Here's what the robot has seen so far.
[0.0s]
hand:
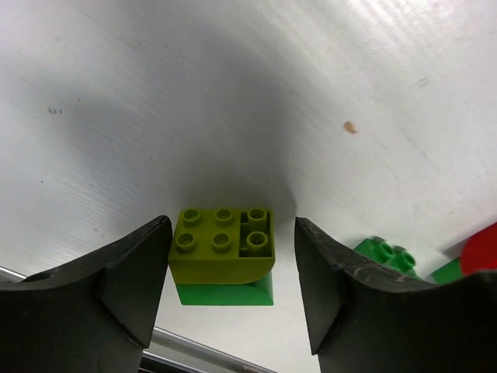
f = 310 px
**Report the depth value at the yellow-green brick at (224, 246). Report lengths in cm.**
12.8

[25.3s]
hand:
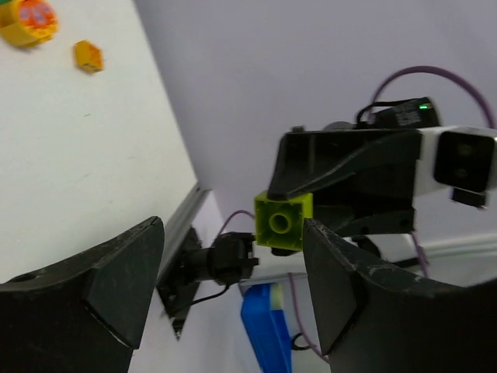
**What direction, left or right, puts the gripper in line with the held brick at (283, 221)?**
right

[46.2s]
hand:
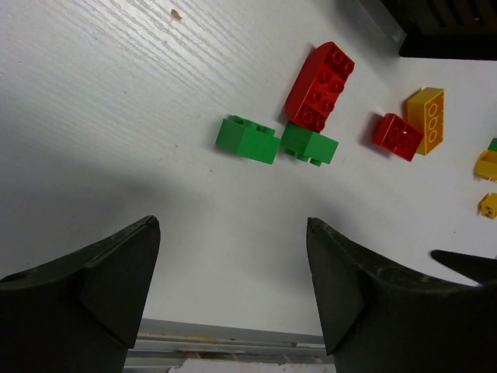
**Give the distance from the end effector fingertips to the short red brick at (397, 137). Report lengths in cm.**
22.4

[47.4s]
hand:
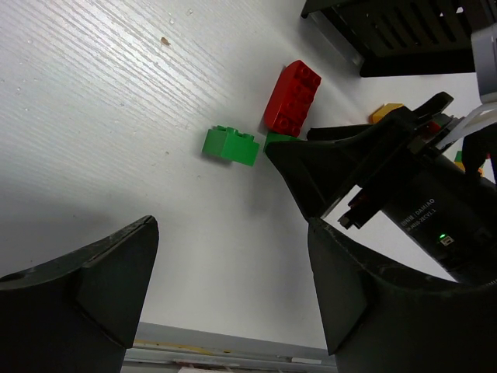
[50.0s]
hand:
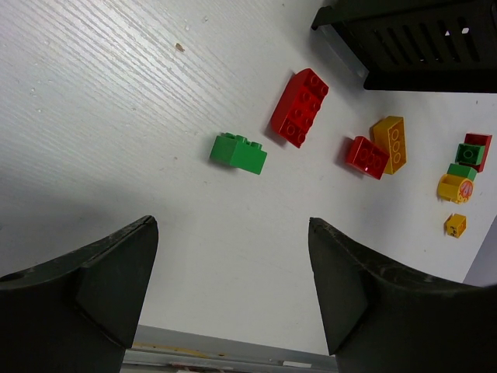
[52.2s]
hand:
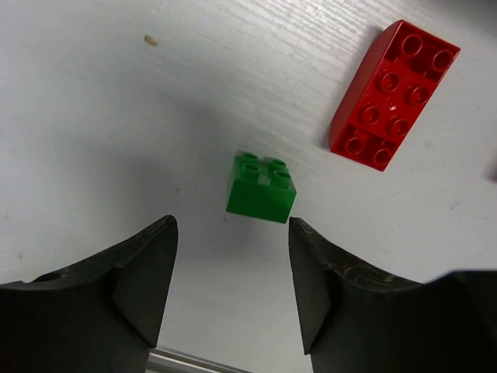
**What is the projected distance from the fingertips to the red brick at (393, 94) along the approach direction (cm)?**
4.1

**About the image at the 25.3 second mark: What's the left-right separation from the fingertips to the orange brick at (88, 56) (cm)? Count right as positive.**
-21.1

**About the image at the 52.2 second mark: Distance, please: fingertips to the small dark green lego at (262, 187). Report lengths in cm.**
2.4

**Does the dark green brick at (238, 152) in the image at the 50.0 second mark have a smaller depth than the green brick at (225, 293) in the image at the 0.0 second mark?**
No

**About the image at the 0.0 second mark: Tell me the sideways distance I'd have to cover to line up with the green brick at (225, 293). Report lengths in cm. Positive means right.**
-0.3

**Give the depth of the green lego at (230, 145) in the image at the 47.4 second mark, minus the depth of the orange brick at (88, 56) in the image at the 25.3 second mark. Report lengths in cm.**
-19.0

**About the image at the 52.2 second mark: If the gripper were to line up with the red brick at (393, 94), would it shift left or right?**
right

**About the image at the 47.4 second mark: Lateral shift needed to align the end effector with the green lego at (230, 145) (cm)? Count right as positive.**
-0.5

